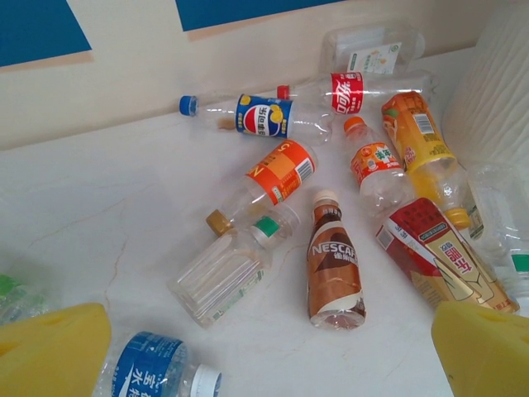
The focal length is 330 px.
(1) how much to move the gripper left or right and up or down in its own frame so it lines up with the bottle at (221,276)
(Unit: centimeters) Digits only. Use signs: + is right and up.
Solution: -4.9, -14.8
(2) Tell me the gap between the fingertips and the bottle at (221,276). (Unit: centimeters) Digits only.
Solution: 25.4
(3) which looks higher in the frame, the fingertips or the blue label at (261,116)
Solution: the blue label at (261,116)
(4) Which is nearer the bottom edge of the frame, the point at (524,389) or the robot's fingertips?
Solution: the point at (524,389)
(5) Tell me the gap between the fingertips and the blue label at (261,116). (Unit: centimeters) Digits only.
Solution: 39.4
